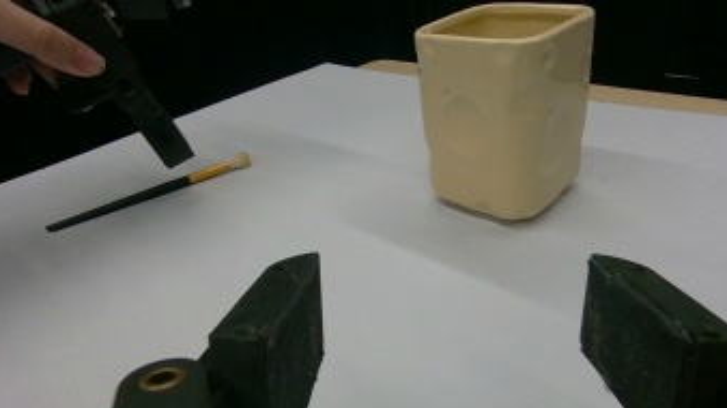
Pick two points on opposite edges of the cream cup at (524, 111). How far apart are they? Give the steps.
Actual size ≈ 9.7 cm
Edge pixels: (422, 111), (586, 111)
Apparent size = 586 - 422 = 164 px
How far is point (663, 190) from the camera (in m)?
0.302
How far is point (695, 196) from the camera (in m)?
0.293
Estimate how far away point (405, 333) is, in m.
0.229
